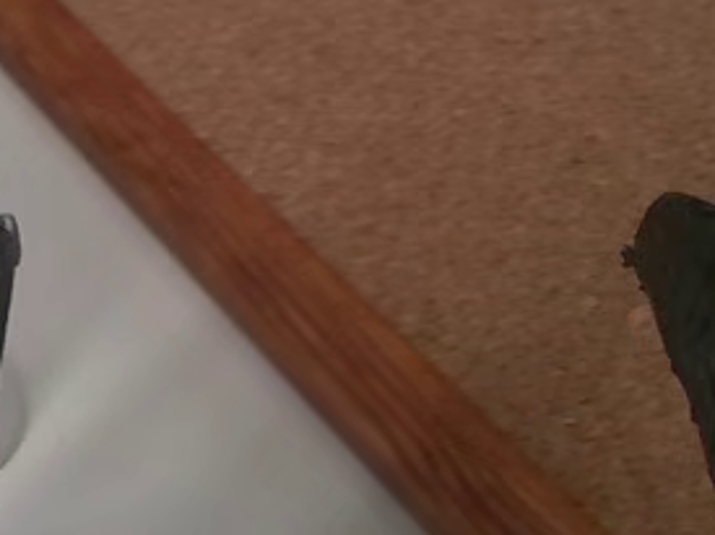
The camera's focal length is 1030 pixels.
The actual distance between the point at column 237, row 320 and the point at column 575, row 162 is close to three inches.
The actual distance between the point at column 32, row 486 and the point at column 274, row 409 is close to two inches.
The actual distance between the point at column 92, row 328 and the point at column 594, row 159 is close to four inches.
The scene depth at the point at column 575, row 162 is eight inches.
